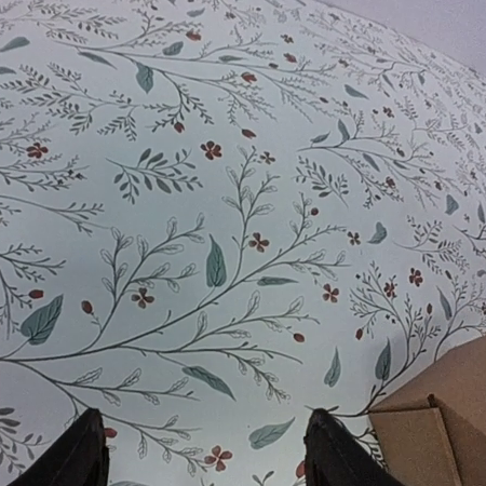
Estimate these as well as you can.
Q: What forward advance puts the fingertips level with the box at (469, 424) in cm?
A: Approx. 2.6cm
Q: Where's the box at (469, 424) relative to the claw, left or right?
A: Right
Q: Work out whether, in its camera frame, the gripper shifts up or down to point straight at the box at (469, 424).
A: Down
